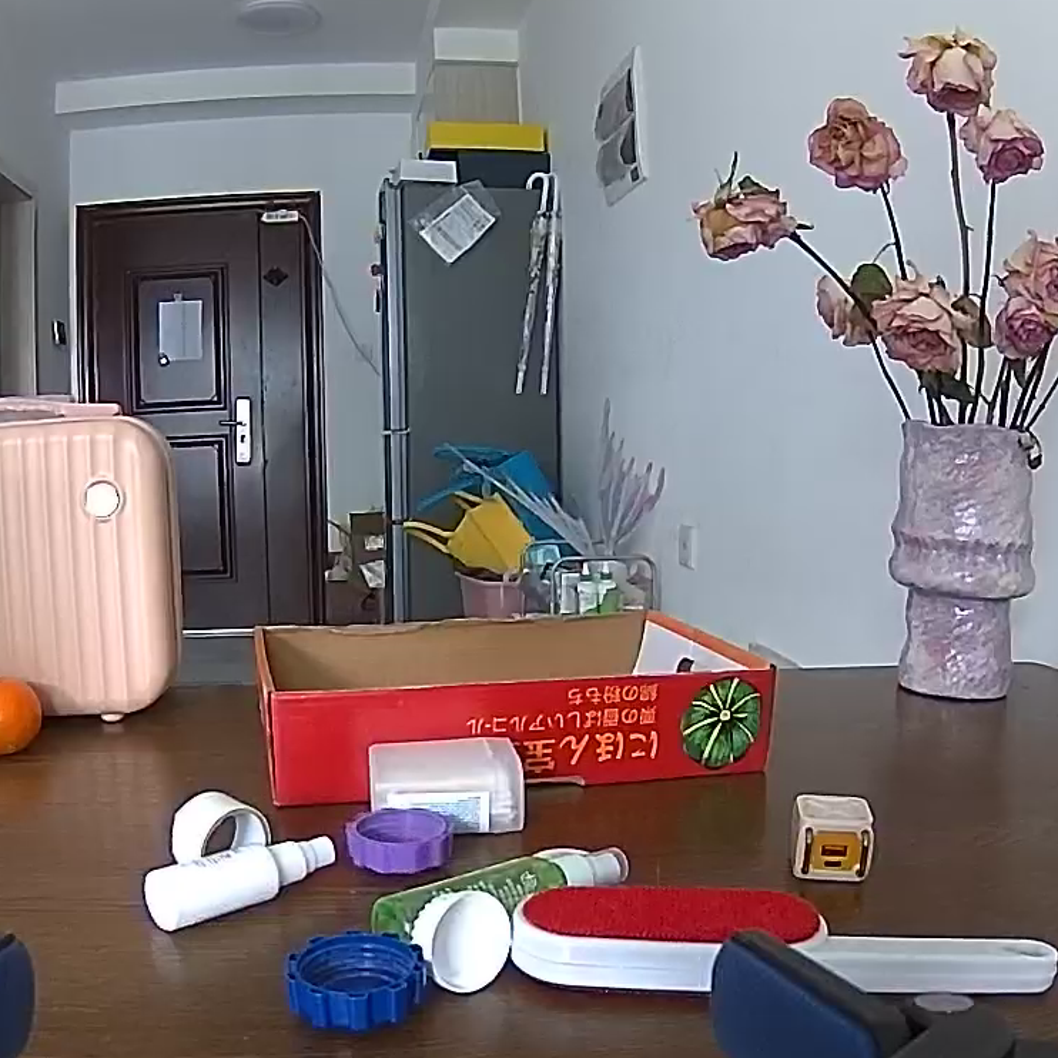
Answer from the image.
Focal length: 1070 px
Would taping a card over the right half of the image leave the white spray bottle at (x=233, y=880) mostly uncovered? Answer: yes
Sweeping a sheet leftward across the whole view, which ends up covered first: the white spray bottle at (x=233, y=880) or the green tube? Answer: the green tube
